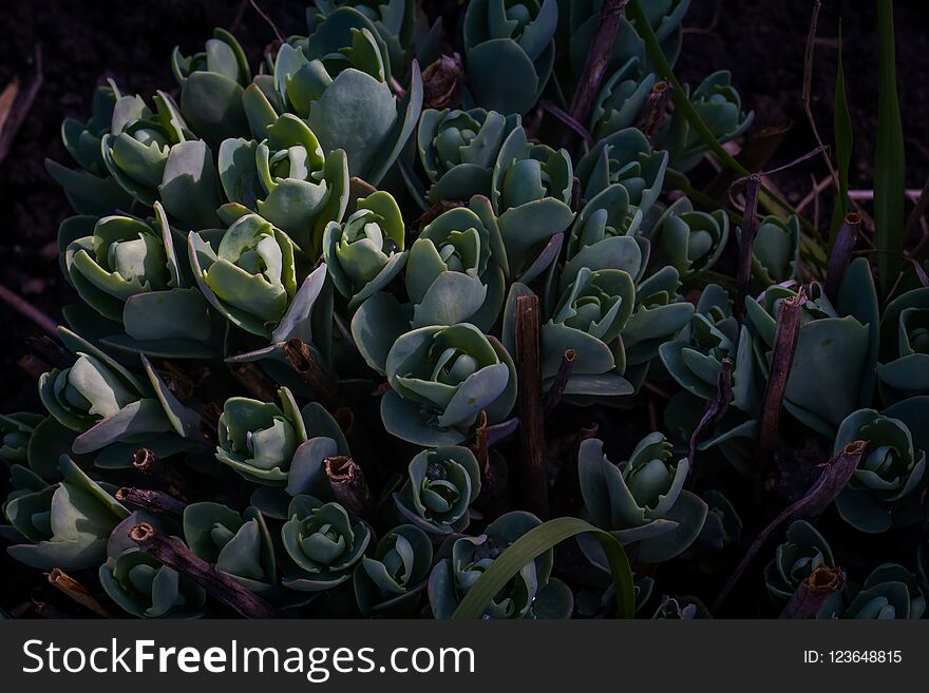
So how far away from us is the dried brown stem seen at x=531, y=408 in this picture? Depth: 49.3 centimetres.
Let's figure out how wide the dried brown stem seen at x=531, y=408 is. 0.8 centimetres
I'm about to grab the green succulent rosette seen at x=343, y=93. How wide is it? Close to 5.3 centimetres.
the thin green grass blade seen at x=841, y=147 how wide About 0.5 centimetres, judging by the image.
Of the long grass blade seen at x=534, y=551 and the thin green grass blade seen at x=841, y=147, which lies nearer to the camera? That would be the long grass blade.
